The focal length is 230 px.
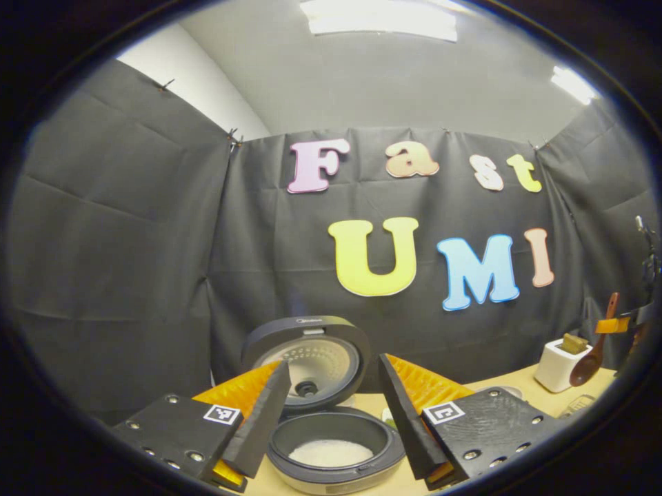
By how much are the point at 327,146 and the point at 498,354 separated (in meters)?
1.349

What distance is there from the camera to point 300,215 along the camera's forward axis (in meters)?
0.906

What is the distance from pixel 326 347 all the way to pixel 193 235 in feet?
2.628

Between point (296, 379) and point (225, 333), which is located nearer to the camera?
point (296, 379)

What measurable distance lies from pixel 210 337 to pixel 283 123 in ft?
10.123

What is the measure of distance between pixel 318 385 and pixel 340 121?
3133mm

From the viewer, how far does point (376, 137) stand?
100.8cm

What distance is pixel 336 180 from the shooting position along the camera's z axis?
3.090 ft

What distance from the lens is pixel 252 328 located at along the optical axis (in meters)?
0.776

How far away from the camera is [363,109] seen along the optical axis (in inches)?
87.88

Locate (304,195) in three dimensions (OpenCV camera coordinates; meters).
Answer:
(-0.117, -0.260, 0.937)

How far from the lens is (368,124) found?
8.259ft

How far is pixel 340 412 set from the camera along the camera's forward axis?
31.4cm

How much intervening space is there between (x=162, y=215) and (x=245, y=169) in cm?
55.0

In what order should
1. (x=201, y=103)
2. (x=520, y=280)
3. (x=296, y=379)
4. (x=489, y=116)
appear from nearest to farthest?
(x=296, y=379)
(x=520, y=280)
(x=201, y=103)
(x=489, y=116)

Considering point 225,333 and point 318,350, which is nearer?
point 318,350

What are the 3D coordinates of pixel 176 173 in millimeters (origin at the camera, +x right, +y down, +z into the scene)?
(-677, -374, 740)

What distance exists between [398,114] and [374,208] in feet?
7.589

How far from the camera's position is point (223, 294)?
83.0 centimetres

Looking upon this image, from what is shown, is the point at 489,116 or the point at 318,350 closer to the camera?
the point at 318,350

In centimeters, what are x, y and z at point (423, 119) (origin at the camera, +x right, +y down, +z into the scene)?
(118.4, -189.1, 220.3)

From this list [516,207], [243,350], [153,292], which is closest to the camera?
[243,350]

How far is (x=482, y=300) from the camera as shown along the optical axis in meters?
0.680
